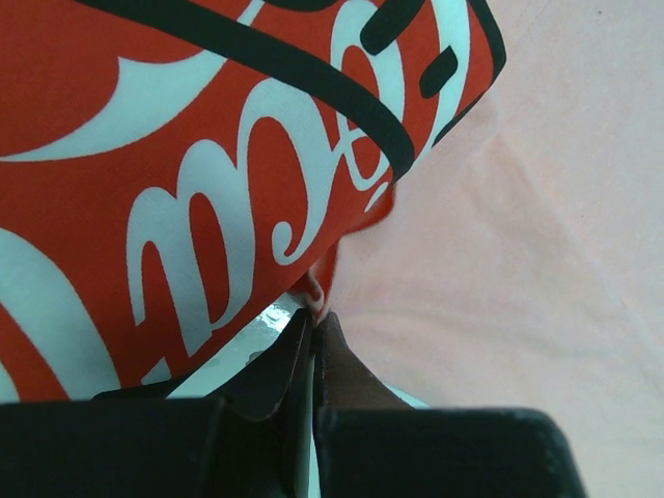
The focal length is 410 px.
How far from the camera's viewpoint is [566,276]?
0.21 m

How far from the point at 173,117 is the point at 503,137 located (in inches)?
5.67

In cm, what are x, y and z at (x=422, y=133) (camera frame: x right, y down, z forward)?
(2.1, -2.9, 9.9)

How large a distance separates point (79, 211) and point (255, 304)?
0.04 m

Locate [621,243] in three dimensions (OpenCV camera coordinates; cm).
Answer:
(15.2, -0.5, 21.5)

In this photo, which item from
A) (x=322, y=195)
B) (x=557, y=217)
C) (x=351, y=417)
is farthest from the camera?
(x=557, y=217)

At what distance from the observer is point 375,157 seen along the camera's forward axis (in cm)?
9.3

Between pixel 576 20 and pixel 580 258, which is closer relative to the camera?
pixel 576 20

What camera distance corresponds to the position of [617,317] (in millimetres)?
233

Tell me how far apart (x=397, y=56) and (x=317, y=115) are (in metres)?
0.02

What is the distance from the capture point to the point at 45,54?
65 mm

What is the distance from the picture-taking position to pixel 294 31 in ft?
0.27

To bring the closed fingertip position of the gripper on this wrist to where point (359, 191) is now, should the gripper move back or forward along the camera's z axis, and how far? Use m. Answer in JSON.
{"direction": "back", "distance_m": 0.054}

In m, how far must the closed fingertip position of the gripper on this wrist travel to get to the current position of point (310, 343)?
0.04

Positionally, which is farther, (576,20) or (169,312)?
(576,20)

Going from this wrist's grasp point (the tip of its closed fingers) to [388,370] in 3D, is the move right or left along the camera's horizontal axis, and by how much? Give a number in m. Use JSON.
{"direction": "right", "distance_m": 0.033}

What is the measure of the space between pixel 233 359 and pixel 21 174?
121mm

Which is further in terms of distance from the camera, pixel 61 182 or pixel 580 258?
pixel 580 258

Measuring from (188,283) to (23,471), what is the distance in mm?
51

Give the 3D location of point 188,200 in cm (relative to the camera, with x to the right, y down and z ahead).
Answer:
(-2.8, -1.0, 7.5)

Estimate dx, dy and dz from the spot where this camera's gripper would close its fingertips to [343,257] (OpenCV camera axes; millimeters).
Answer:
(10, -22, 16)

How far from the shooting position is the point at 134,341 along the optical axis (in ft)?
0.26

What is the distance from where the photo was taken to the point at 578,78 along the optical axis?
0.17 meters

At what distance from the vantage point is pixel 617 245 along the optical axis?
0.21 m

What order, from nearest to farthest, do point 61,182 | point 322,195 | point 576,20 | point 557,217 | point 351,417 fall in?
point 351,417, point 61,182, point 322,195, point 576,20, point 557,217

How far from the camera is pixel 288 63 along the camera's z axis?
0.08 meters
